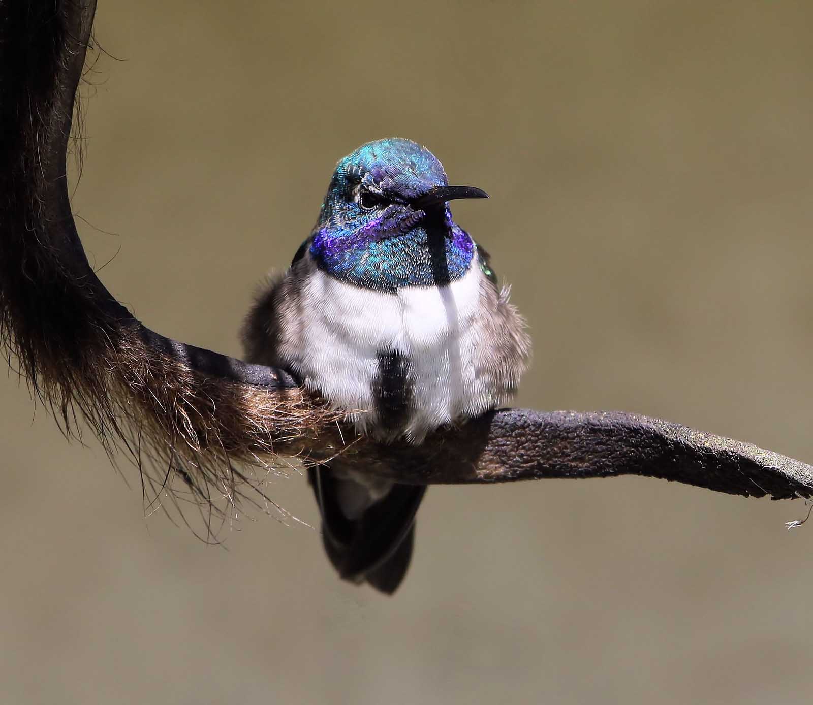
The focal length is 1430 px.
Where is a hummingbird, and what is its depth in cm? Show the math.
Location: (388, 336)
Opposite edges: (376, 586), (398, 138)
Apparent size = sqrt((398 - 376)^2 + (586 - 138)^2) = 449 px
Real size ≈ 8.0 cm
Depth = focal length * real size / apparent size = 1430 * 8.0 / 449 = 25.5 cm
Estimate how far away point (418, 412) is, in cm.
25.0
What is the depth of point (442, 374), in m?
0.252
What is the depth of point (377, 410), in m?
0.248
